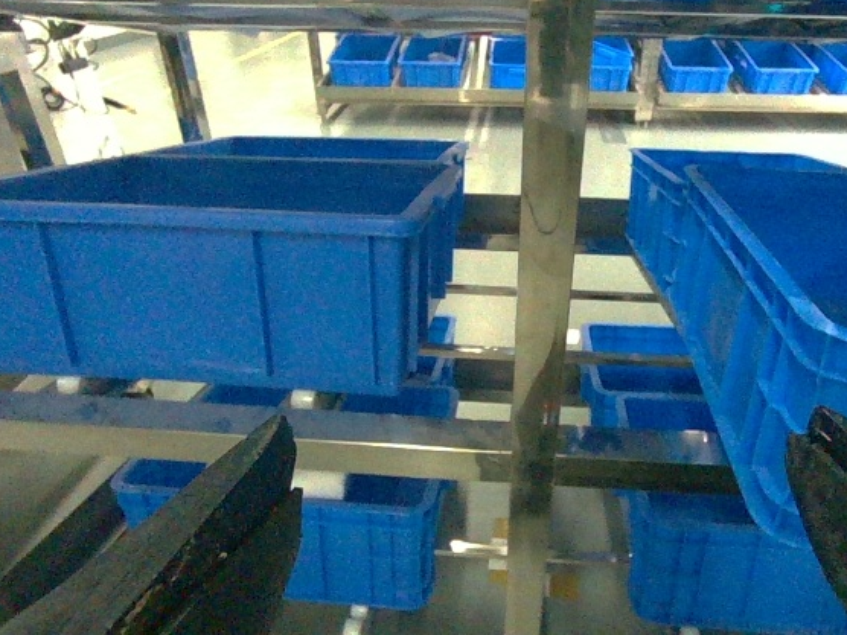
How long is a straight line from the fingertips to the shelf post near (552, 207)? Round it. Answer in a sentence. I estimate 31 centimetres.
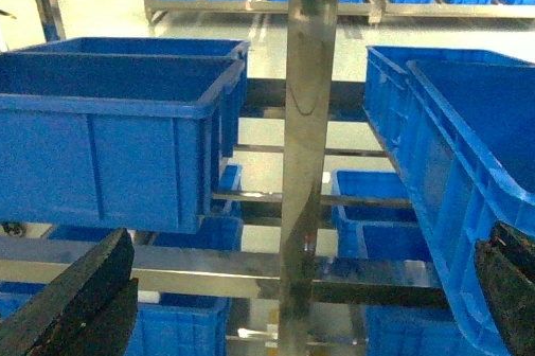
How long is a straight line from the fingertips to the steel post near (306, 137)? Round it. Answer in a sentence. I estimate 29 centimetres.
